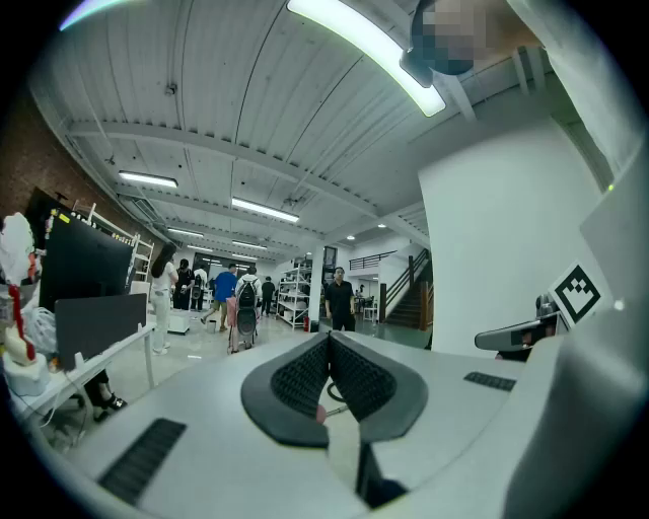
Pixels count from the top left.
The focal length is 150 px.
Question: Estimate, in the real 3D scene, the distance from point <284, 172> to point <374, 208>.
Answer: Around 6.0 ft

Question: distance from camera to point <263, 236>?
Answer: Around 16.8 ft

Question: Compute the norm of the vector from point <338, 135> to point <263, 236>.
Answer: Around 14.6 ft

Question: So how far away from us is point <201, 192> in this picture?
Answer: Around 8.4 ft

